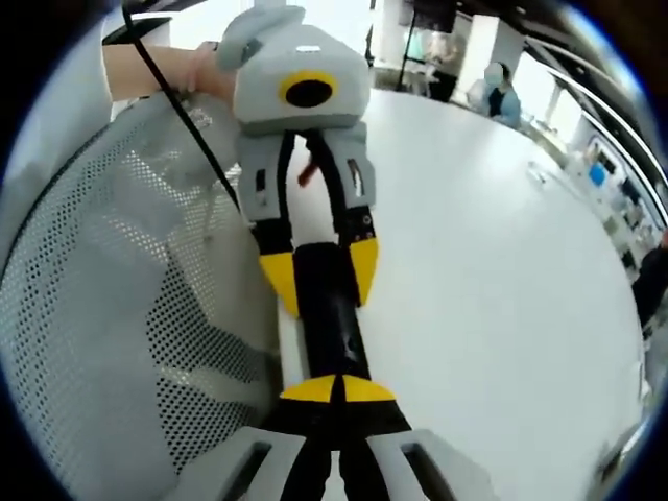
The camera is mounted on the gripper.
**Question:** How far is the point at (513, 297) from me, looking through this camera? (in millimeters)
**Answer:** That's 175 millimeters.

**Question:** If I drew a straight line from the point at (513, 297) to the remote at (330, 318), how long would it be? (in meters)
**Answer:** About 0.192 meters.

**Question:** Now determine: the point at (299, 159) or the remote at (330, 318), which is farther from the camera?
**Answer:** The point at (299, 159), by depth.

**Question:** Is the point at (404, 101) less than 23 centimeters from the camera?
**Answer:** Nope.

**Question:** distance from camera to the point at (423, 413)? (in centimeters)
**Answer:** The point at (423, 413) sits about 12.4 centimeters away.

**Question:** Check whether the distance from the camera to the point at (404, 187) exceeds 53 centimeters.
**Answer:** Nope.

